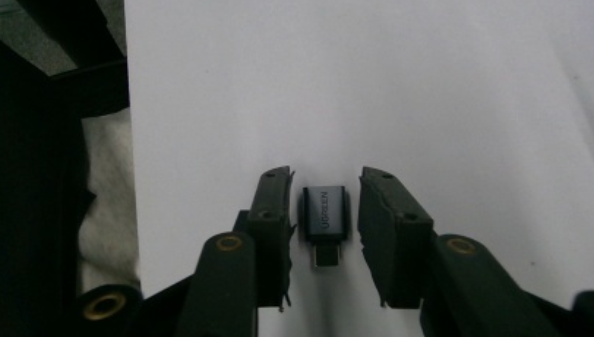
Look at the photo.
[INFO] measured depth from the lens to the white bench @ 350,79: 5 inches
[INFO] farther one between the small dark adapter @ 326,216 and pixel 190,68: Pixel 190,68
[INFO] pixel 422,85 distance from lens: 5 inches
